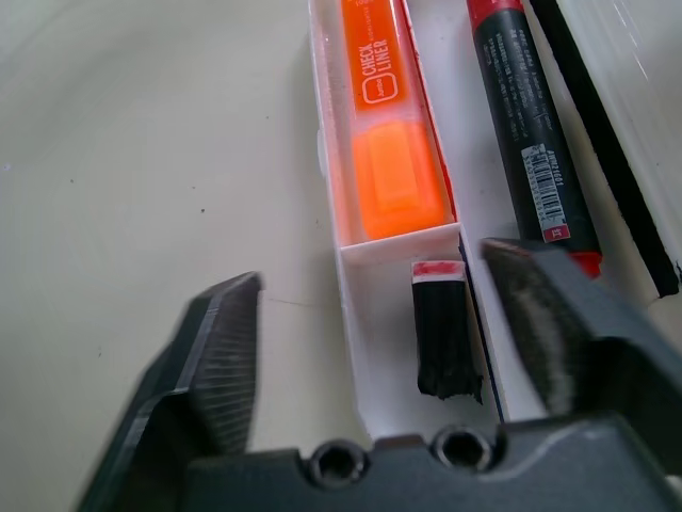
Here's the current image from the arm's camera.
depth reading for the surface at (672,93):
5in
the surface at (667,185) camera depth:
5in
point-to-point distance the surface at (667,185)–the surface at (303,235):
4in
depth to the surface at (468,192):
6in
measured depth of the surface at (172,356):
3in
